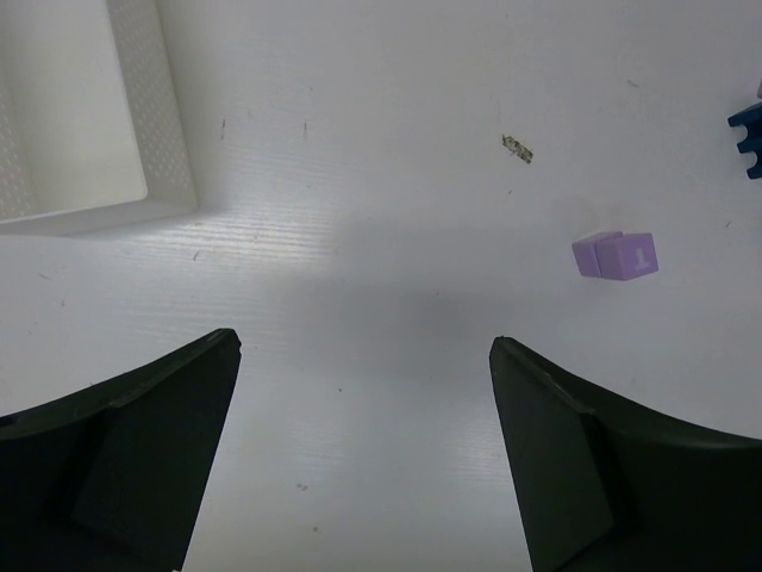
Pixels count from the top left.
[request] How far is the small dark scrap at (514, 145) from the fingertips along the camera's axes (x right, y up, z forward)? Express x, y, z in centimeters as the signed offset from the fingertips to it.
[reply] (11.8, 13.7, 23.9)
